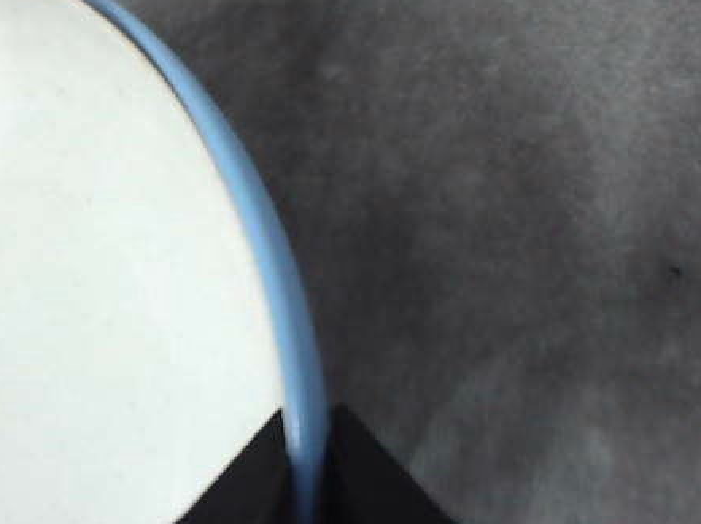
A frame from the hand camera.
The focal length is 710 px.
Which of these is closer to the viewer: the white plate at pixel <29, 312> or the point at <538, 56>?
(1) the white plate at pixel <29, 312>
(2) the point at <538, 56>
(1) the white plate at pixel <29, 312>

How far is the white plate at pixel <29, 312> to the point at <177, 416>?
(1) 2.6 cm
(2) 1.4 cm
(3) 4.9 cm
(3) 4.9 cm

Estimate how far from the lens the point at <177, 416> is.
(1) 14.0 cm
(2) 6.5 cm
(1) 14.0 cm

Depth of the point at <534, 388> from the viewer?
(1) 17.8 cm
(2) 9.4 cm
(1) 17.8 cm

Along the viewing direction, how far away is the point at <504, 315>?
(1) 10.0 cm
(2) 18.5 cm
(2) 18.5 cm

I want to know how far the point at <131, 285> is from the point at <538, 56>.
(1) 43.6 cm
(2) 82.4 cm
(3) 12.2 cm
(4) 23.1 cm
(3) 12.2 cm

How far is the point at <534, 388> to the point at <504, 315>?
1.9 cm

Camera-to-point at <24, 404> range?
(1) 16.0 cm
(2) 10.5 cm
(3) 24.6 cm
(1) 16.0 cm

